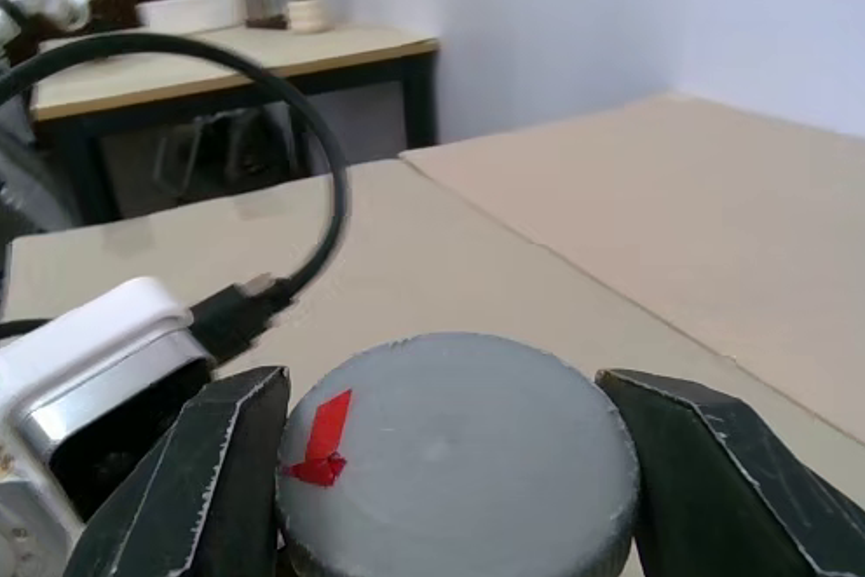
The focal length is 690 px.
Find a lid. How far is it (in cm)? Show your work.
Location: (454, 487)
Edge pixels: (276, 494), (637, 494)
Size in pixels = 637 − 276 = 361 px
Real size ≈ 4.4 cm
Distance from the camera = focal length × real size ÷ size in pixels = 690 × 4.4 ÷ 361 = 8.4 cm
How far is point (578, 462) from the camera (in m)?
0.085
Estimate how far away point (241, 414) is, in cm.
7.9
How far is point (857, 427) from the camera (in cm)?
33.0
